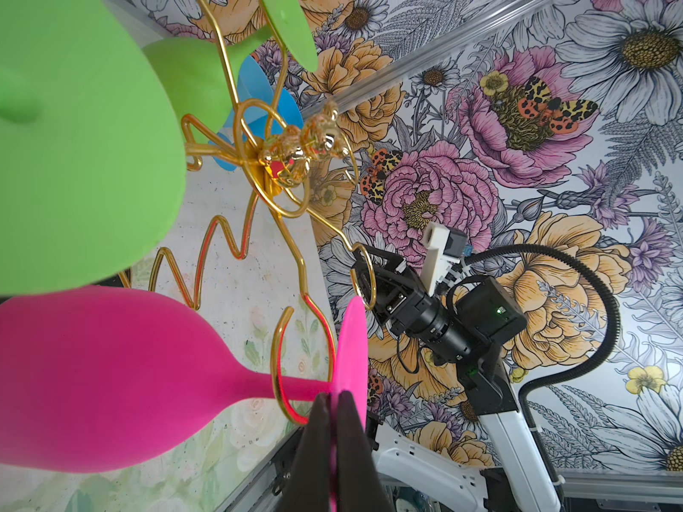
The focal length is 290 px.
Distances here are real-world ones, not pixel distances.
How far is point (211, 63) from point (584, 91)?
813 mm

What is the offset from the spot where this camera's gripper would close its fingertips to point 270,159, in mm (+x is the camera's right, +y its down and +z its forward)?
(-37, -99, 64)

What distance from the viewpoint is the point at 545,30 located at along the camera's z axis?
679mm

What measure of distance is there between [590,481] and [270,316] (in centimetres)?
78.4

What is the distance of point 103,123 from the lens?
0.069 meters

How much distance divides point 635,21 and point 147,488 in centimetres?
114.6

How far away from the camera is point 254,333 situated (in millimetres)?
532

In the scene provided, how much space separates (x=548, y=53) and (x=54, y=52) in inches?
36.33

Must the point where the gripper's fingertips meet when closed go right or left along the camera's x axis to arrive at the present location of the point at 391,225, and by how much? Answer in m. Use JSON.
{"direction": "right", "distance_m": 0.146}

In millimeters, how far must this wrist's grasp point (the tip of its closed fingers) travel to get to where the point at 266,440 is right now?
489

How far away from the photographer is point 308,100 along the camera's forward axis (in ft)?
2.786

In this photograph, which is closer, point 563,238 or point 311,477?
point 311,477

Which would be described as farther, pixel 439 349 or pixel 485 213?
pixel 485 213

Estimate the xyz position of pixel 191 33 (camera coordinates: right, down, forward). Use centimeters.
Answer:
(-29.8, -41.3, 54.9)

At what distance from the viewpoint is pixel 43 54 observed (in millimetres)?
60

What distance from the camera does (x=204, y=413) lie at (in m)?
0.104

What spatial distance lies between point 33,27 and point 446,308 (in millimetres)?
430

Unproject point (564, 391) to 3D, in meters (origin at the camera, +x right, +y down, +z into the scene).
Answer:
(0.518, 0.295, 0.696)

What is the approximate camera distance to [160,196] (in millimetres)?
79

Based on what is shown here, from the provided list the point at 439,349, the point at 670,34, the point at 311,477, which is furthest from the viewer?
the point at 670,34

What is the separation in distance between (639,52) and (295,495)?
3.169 ft

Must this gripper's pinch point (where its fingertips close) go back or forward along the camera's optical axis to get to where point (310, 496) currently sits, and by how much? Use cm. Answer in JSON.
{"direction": "back", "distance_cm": 3.6}

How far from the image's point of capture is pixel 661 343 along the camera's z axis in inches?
24.70

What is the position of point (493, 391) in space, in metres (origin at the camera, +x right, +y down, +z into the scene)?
(0.202, 0.168, 0.396)

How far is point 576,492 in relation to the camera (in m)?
0.676

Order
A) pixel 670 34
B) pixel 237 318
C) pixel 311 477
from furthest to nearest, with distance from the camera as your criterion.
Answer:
pixel 670 34 > pixel 237 318 > pixel 311 477
